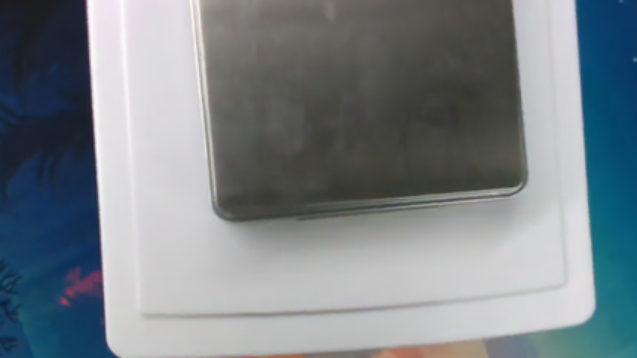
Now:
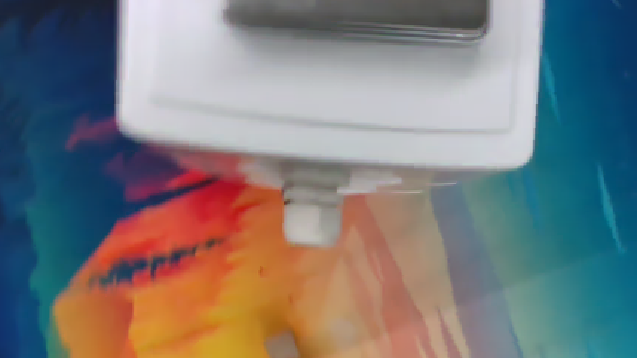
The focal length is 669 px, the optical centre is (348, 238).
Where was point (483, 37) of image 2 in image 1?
[521, 190]
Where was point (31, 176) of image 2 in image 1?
[27, 345]
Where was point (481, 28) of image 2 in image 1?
[519, 184]
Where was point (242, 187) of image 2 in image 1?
hidden
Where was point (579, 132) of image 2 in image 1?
[613, 202]
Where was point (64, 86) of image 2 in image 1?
[50, 243]
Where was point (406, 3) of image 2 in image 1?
[425, 165]
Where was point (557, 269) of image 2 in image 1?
[613, 354]
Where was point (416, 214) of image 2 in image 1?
hidden
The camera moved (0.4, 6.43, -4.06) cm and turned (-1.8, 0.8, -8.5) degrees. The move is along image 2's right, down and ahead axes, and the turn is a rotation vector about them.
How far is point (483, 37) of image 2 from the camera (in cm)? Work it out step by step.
Match in image 1: (521, 190)
Lens distortion: small
Without the rotation = (521, 190) rotated by (1.8, -0.8, 8.5) degrees = (518, 195)
Parallax in y = 195 - 37 = 158 px
Pixels from centre = 195 - 238 = -43 px
Depth = (focal length * move down - pixels from centre * move ahead) / parallax = (669 * 6.43 - (-43) * (-4.06)) / 158 = (4301.67 - 174.58) / 158 = 4127.09 / 158 = 26.1 cm
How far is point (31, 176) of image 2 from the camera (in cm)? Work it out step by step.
Match in image 1: (27, 345)
Lens distortion: small
Without the rotation = (27, 345) rotated by (1.8, -0.8, 8.5) degrees = (6, 275)
Parallax in y = 275 - 176 = 99 px
Pixels from centre = 275 - 238 = 37 px
Depth = (focal length * move down - pixels from centre * move ahead) / parallax = (669 * 6.43 - 37 * (-4.06)) / 99 = (4301.67 - (-150.22)) / 99 = 4451.89 / 99 = 45.0 cm
